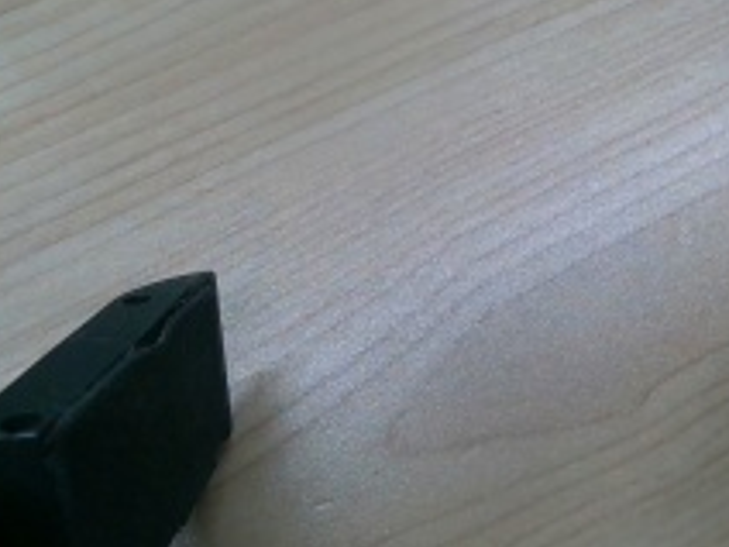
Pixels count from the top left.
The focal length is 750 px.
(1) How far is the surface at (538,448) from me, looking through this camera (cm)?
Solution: 9.9 centimetres or so.
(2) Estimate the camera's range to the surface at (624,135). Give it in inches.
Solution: About 4.8 inches.
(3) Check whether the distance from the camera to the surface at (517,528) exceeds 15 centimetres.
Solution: no
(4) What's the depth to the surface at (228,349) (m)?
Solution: Somewhere near 0.111 metres.
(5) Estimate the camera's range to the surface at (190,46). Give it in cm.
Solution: 14.0 centimetres.
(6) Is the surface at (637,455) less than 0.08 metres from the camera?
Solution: no
